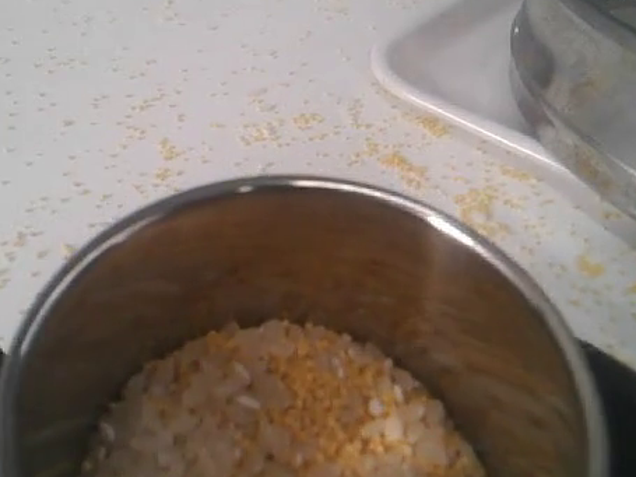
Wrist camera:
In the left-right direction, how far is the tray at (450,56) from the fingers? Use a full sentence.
Taken left-right from the claw, the tray at (450,56) is located 2.8 inches right.
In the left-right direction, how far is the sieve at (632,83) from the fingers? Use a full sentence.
Taken left-right from the claw, the sieve at (632,83) is located 3.6 inches right.
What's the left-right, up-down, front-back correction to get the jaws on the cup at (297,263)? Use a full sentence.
Expressed in the hand's own frame, the displacement to the cup at (297,263) is 0.2 inches right, 0.6 inches up and 0.6 inches forward.
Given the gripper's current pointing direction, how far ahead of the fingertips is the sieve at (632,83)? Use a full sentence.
In the gripper's forward direction, the gap from the tips to the sieve at (632,83) measures 2.9 inches.
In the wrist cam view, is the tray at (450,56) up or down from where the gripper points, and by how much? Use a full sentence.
On the wrist cam picture, the tray at (450,56) is away from where the fingers aim, vertically, by 1.2 inches up.
